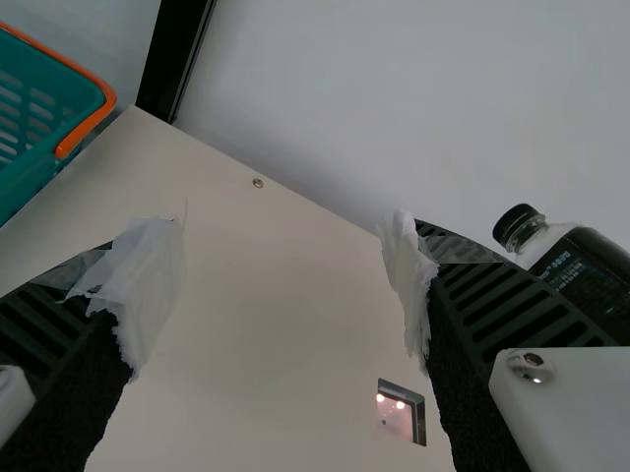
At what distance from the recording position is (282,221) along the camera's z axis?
0.467 m

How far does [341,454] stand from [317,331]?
114mm

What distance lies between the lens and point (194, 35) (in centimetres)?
39.4

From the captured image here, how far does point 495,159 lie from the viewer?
19.27 inches

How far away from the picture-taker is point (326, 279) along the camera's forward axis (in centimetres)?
45.0

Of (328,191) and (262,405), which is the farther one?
(328,191)

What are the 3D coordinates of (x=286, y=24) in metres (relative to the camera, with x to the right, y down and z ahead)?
(-0.031, -0.225, 0.418)

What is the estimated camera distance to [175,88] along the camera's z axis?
0.436 m

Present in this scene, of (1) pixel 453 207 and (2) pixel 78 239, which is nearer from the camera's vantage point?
(2) pixel 78 239

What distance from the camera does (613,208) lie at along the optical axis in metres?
0.510

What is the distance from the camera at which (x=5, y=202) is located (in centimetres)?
26.6

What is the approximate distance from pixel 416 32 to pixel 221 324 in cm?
35.9

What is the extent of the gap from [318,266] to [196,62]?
0.931 ft

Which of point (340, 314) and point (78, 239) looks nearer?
point (78, 239)

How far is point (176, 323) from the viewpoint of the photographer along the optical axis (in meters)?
0.332

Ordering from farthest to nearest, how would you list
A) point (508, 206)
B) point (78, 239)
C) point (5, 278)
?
point (508, 206) > point (78, 239) > point (5, 278)

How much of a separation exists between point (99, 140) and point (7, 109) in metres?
0.104

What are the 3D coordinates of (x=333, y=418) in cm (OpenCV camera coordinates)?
(1.6, 17.7, 35.6)

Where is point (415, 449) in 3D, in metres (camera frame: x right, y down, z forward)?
(0.100, 0.222, 0.381)

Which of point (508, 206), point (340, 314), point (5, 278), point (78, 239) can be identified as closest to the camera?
point (5, 278)

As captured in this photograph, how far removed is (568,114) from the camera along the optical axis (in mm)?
440

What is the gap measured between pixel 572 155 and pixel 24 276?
585 mm

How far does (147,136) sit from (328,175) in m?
0.235
